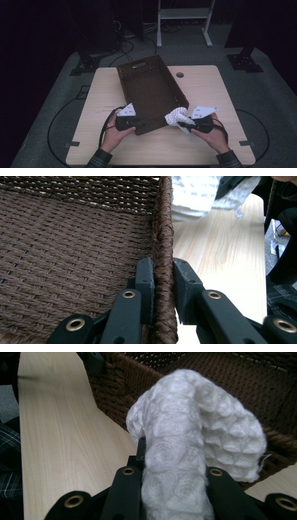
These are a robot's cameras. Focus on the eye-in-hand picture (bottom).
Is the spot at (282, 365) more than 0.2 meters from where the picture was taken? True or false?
true
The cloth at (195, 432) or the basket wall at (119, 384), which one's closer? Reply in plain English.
The cloth, it seems.
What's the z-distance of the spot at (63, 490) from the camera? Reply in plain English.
Its depth is about 0.188 meters.
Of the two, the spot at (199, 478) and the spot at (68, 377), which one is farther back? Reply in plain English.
The spot at (68, 377) is farther.
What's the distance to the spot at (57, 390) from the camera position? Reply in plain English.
Around 0.305 meters.
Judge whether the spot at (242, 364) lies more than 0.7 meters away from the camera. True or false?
false
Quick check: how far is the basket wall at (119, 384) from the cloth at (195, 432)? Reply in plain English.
About 0.138 meters apart.
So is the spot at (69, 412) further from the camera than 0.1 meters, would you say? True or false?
true
